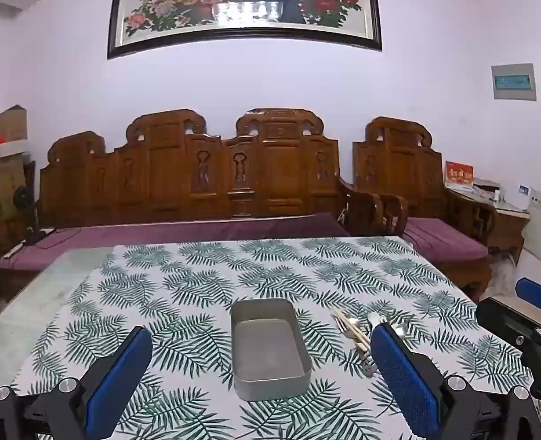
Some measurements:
1. Out of the point at (216, 206) and the point at (73, 259), which is closer in?
point at (73, 259)
2. The point at (157, 198) from the point at (443, 211), distance? Use metres. Number only.
1.90
3. Give me the depth of the point at (157, 198). Use metres. Number only.
1.56
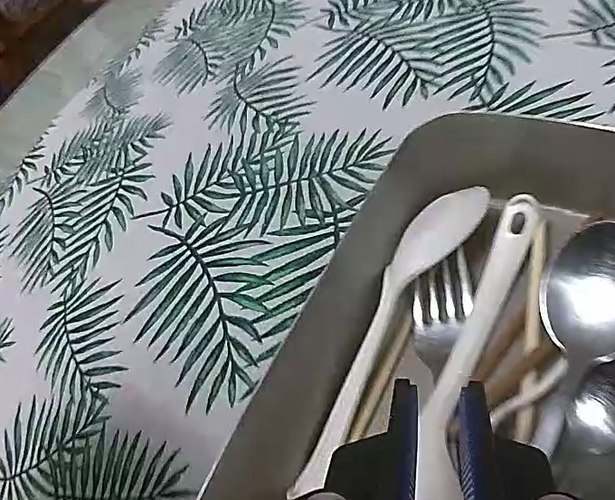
4. Out of the point at (137, 151) and the point at (91, 457), which is closer in?
point at (91, 457)
5. The point at (612, 406) from the point at (530, 190), distance? Use metres. Number only.
0.11
6. Give me the depth of the point at (530, 190). Use metres. Number only.
0.23
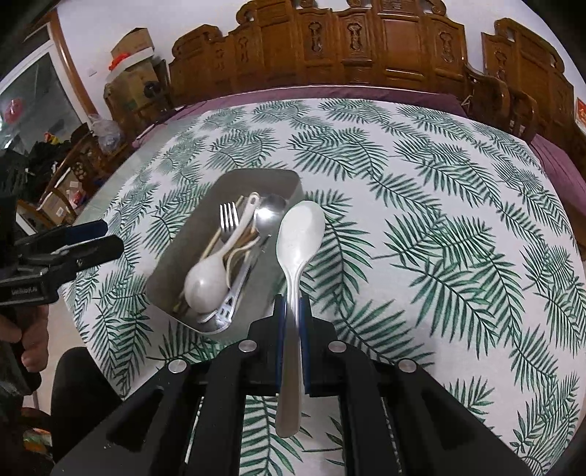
7. Out of the point at (193, 319) and the point at (207, 240), which is closer in?
point at (193, 319)
8. The point at (207, 240) from the point at (386, 270), distance? Use metres. Number only.
0.23
9. Give me the depth of the point at (355, 368). Use metres. Number only.
0.07
